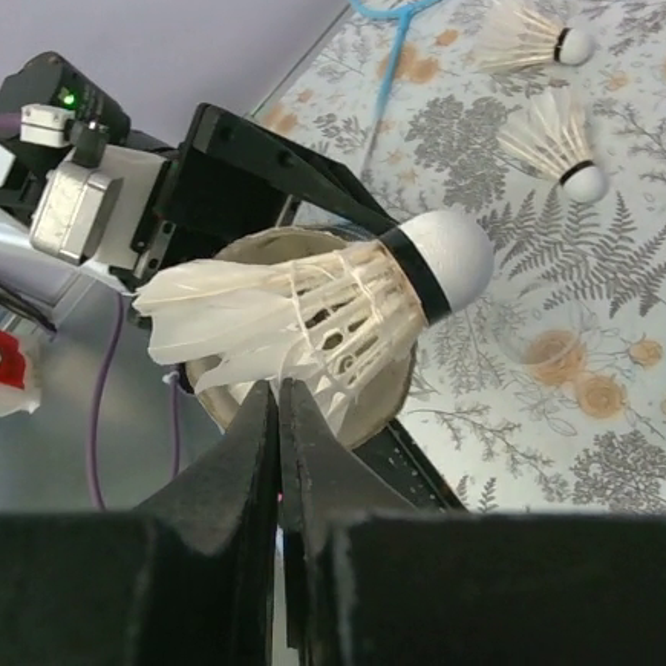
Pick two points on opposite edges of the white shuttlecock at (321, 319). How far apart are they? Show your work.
Physical size ≈ 4.5 cm
Opposite edges: (309, 257), (342, 418)
Size in the image = √((342 - 309)² + (418 - 257)²) = 164 px
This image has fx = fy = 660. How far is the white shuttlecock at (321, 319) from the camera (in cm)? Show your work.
Depth = focal length · physical size / size in the image = 660 · 4.5 / 164 = 18.1 cm
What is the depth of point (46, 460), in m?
0.789
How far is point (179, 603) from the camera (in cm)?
3.8
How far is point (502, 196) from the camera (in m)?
0.529
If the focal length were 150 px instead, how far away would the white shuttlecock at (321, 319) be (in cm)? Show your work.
Depth = focal length · physical size / size in the image = 150 · 4.5 / 164 = 4.1 cm
